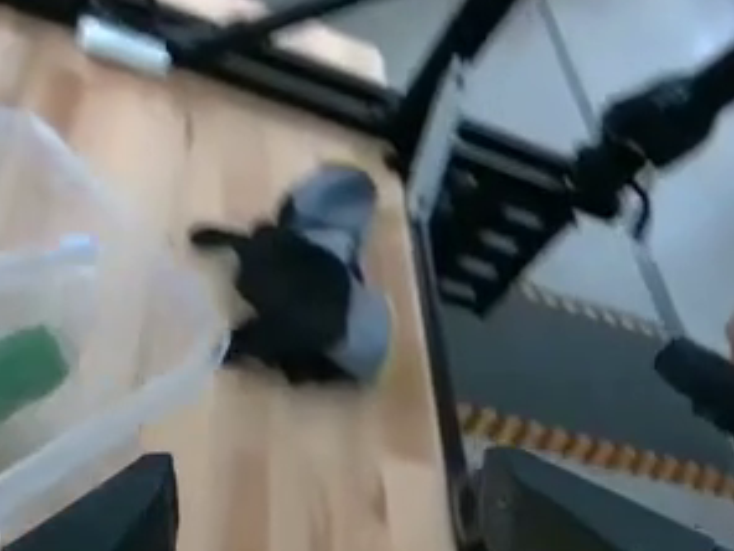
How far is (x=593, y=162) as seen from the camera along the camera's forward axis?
0.962 metres

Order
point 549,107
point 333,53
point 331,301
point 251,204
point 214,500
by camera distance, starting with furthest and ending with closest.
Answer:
1. point 549,107
2. point 333,53
3. point 251,204
4. point 331,301
5. point 214,500

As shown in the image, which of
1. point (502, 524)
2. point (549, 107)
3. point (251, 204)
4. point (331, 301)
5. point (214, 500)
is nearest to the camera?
point (502, 524)

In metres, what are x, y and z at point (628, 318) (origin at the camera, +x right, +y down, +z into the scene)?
(0.740, 0.130, 2.416)

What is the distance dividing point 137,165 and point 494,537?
62.0 cm

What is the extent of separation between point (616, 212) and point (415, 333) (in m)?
0.402

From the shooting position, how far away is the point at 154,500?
83 millimetres

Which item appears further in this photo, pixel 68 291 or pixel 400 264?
pixel 400 264

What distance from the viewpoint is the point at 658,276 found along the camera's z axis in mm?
2746

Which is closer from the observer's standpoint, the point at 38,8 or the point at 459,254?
the point at 38,8

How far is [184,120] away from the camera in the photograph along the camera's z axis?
0.740 m

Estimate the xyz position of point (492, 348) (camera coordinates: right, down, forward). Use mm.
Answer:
(297, 181, 2002)

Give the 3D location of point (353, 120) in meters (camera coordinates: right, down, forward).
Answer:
(-0.018, -0.160, 0.859)

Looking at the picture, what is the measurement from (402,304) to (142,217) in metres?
0.238

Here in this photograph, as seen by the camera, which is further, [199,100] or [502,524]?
[199,100]

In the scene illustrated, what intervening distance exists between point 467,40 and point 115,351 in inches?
18.32

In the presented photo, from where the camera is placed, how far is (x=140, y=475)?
0.089 metres

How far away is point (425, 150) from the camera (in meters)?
0.826

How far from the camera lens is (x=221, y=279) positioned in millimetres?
627

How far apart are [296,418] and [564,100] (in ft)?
9.464

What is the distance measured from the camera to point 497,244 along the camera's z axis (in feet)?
3.281

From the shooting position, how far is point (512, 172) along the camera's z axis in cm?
93.8

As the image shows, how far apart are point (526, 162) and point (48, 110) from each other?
54.5 centimetres
